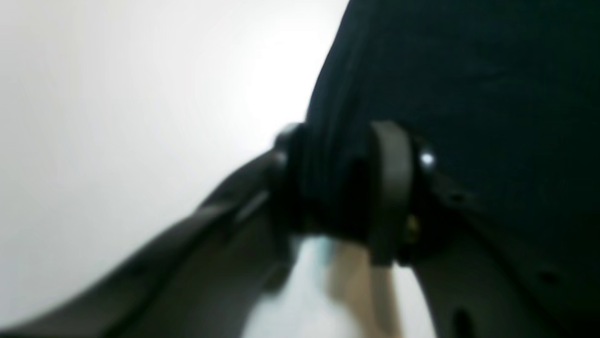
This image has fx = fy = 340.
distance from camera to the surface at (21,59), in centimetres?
12.4

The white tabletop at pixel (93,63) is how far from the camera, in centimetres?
12.5

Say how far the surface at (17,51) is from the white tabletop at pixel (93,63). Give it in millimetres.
25

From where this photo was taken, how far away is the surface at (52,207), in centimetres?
11.2

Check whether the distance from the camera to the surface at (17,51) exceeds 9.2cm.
yes

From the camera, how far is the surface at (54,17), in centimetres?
12.9

